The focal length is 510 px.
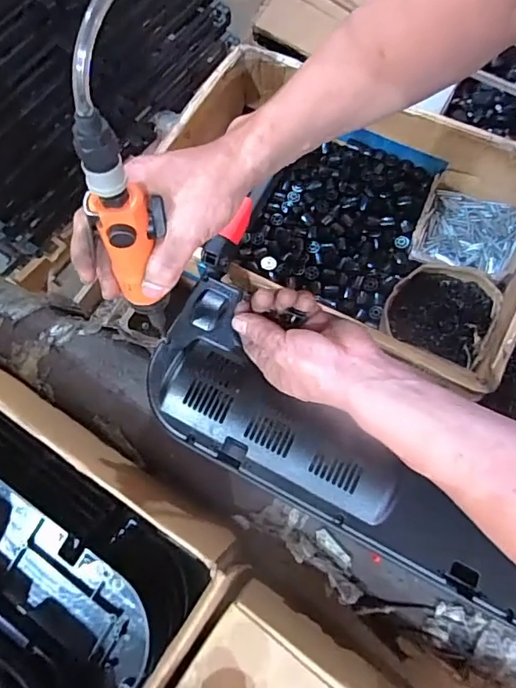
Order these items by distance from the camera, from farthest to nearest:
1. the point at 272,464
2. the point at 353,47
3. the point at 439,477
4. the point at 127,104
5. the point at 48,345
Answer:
the point at 127,104 → the point at 48,345 → the point at 272,464 → the point at 439,477 → the point at 353,47

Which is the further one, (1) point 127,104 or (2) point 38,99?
(1) point 127,104

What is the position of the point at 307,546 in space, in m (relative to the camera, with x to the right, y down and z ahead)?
(0.049, 0.198, 0.534)

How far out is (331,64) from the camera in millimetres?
351

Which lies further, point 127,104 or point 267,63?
point 127,104

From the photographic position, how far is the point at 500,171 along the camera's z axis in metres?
0.701

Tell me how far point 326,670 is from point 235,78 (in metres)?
0.772

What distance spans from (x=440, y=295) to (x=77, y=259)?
526mm

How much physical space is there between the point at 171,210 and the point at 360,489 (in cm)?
31.4

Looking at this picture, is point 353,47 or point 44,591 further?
point 44,591

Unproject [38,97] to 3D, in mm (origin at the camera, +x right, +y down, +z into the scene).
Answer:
(-546, -617, 1217)

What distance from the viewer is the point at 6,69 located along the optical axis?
110.4cm

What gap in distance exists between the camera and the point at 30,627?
54.8cm

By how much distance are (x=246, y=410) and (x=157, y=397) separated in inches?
3.67

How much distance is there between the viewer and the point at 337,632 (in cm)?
67.6

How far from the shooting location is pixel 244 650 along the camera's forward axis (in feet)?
1.511

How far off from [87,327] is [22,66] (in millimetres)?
867

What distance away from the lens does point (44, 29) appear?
1.106 meters

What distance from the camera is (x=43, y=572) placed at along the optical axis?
1.823 feet

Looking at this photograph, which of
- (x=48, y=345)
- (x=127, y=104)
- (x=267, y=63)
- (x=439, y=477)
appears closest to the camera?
(x=439, y=477)

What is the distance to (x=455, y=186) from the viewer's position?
776mm

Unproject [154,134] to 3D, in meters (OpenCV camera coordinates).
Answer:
(-0.321, -0.651, 1.523)

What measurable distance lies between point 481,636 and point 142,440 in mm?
384
